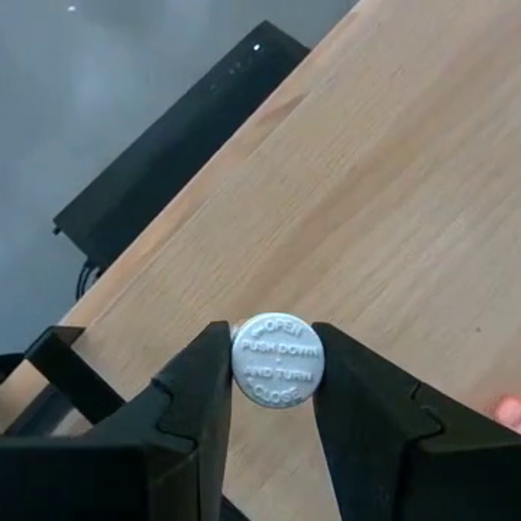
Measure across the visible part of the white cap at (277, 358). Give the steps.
Actual size ≈ 1.8 cm
Opposite edges: (277, 313), (277, 407)
Size in pixels = 407 − 313 = 94 px
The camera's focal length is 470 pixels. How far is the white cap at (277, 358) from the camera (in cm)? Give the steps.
Depth = focal length × actual size ÷ size in pixels = 470 × 1.8 ÷ 94 = 9.0 cm
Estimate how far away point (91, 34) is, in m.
1.252
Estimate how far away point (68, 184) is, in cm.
119.8
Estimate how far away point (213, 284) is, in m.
0.172
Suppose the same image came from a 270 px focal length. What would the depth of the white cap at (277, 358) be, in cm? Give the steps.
Depth = focal length × actual size ÷ size in pixels = 270 × 1.8 ÷ 94 = 5.2 cm
